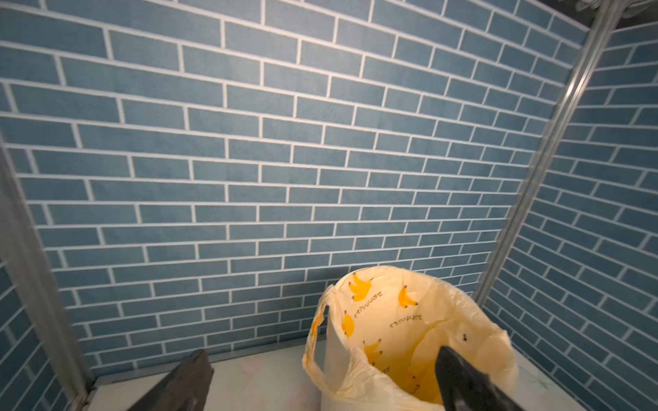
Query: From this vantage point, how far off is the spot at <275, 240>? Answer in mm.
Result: about 548 mm
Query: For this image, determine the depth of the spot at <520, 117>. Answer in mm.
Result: about 658 mm
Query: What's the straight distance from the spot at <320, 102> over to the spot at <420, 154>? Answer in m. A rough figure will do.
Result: about 0.30 m
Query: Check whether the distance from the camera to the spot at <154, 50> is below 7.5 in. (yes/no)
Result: no
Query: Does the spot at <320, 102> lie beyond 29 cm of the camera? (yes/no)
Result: yes
